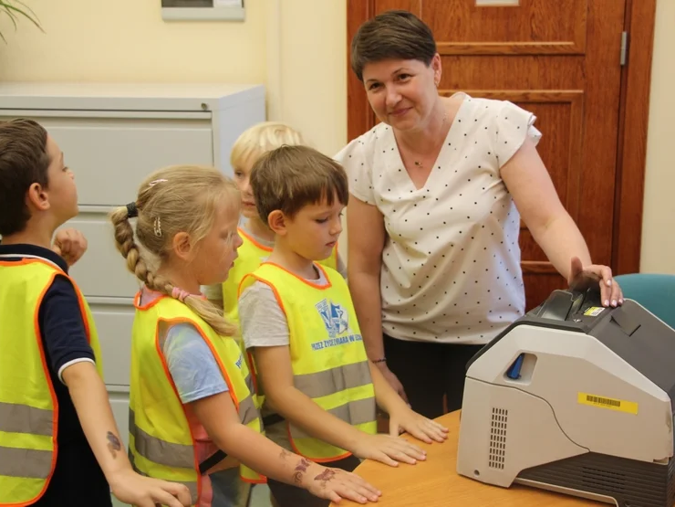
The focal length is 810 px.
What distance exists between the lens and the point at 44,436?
1.53 meters

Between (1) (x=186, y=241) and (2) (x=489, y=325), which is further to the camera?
(2) (x=489, y=325)

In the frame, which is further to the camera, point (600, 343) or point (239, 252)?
point (239, 252)

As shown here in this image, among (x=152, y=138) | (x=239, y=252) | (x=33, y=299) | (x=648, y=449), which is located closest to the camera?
(x=648, y=449)

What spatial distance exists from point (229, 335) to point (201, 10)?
1909 millimetres

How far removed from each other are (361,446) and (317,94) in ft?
6.02

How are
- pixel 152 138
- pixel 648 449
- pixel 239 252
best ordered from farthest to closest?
pixel 152 138 > pixel 239 252 > pixel 648 449

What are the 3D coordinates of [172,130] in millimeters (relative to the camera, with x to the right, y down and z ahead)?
(-529, -396, 2626)

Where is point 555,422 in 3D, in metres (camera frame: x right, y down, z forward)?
(0.35, 0.27, 1.29)

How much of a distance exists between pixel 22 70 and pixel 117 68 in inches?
15.5

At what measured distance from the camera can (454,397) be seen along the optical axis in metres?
2.06

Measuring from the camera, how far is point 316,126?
10.3 feet

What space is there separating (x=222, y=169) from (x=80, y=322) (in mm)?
1182

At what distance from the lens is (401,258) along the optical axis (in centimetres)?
195

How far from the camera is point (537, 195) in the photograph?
1816mm

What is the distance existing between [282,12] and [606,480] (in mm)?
2261

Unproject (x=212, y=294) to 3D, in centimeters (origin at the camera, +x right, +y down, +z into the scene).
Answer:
(-30, 10, 199)

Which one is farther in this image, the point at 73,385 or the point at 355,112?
the point at 355,112

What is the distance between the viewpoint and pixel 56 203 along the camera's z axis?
158 centimetres

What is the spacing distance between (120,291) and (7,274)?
1.25m

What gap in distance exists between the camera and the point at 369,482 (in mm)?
1435

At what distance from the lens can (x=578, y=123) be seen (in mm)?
2971

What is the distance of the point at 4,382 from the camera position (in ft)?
5.00
